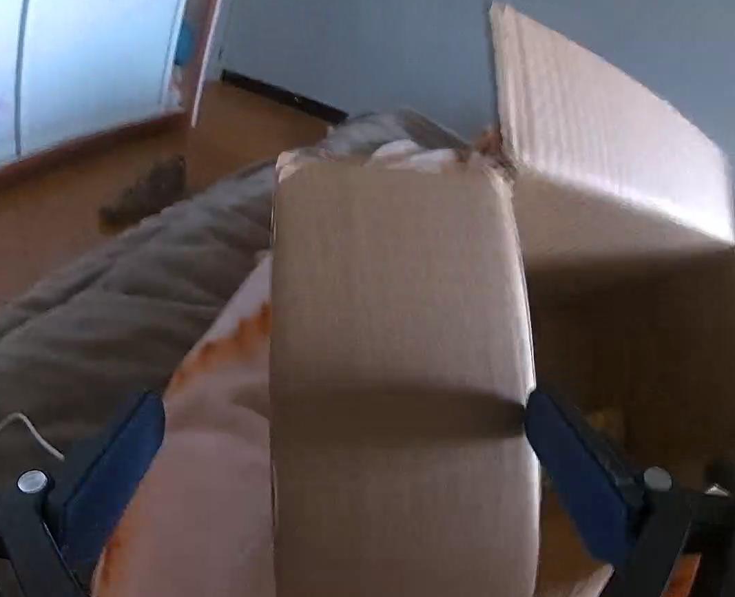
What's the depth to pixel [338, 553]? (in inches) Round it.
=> The camera is 4 in from pixel [338, 553].
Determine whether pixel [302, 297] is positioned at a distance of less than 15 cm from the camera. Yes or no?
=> yes
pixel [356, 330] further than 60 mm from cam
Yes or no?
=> yes
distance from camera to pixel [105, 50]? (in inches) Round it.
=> Somewhere near 49 in.
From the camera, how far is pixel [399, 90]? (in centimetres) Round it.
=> Approximately 244 cm.
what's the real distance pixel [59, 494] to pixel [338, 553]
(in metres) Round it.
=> The distance is about 0.07 m.
